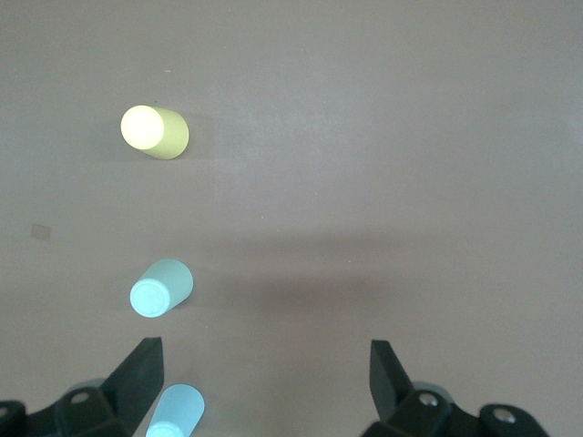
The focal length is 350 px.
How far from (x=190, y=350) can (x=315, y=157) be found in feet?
1.23

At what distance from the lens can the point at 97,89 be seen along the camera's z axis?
20.95 inches

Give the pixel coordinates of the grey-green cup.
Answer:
[161,287]

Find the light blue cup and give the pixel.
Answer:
(175, 412)

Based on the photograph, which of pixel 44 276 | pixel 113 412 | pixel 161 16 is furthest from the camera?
pixel 44 276

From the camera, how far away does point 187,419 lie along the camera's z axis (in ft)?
1.76

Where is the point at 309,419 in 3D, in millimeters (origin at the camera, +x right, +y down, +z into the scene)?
(26, 341, 598)

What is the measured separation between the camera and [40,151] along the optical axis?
54.3 cm

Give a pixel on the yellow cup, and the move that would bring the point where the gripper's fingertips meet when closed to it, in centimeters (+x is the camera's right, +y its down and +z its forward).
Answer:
[156,132], offset (-16.7, -17.3, 29.0)

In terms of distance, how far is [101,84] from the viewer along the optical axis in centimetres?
53.1

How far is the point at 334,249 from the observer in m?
0.56

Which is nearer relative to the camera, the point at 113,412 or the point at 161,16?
the point at 113,412

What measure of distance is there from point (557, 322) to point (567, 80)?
0.38m

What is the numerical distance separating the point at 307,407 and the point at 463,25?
654 millimetres

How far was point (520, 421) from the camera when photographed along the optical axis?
3.66 inches

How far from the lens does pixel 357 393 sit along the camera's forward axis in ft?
1.94

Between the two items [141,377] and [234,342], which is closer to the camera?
[141,377]

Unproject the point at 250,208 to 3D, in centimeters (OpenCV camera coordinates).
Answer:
(-6.7, -1.7, 55.4)

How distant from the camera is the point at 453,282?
567 mm

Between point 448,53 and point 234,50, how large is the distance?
32.1cm
